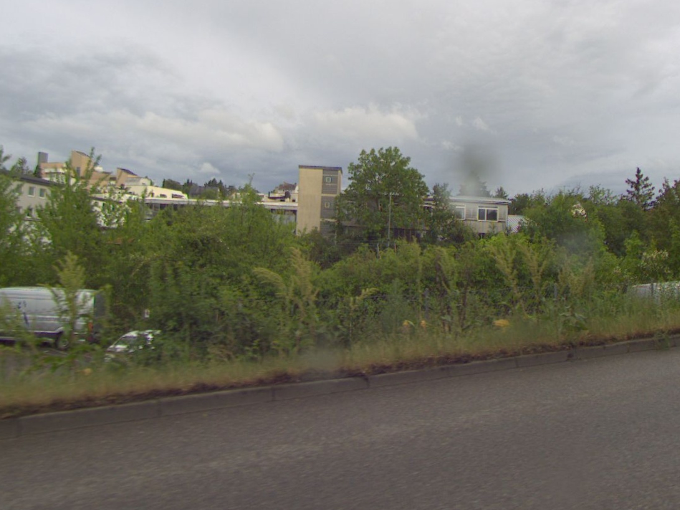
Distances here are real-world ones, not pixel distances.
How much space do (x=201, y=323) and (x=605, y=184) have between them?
70.1 meters

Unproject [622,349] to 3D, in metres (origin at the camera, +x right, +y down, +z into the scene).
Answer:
(3.60, 1.15, 7.89)

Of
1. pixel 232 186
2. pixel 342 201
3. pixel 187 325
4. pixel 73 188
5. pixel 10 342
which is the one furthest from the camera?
pixel 342 201

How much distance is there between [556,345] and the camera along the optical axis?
7370 millimetres

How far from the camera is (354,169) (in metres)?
72.4

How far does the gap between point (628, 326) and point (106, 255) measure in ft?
90.7

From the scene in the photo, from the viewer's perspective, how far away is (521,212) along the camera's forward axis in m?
72.2

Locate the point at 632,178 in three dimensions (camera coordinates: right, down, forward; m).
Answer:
(34.30, -8.63, 71.81)

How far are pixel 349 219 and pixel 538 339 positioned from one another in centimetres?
6795

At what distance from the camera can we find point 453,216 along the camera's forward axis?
227 ft

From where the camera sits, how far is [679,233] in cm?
2751

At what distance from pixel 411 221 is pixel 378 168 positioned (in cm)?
711

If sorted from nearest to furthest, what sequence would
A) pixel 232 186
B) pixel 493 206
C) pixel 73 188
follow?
1. pixel 73 188
2. pixel 232 186
3. pixel 493 206

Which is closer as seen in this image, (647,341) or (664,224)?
(647,341)

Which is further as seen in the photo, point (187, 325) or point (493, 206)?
point (493, 206)

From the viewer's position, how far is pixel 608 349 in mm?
7757

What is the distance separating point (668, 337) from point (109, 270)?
88.8ft

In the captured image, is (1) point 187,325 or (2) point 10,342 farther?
(2) point 10,342

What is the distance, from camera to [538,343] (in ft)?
24.1

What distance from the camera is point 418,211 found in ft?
235

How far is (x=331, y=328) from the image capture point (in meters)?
8.44

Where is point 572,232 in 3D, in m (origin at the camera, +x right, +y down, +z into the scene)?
(24.49, -2.30, 64.68)

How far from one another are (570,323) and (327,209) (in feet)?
205
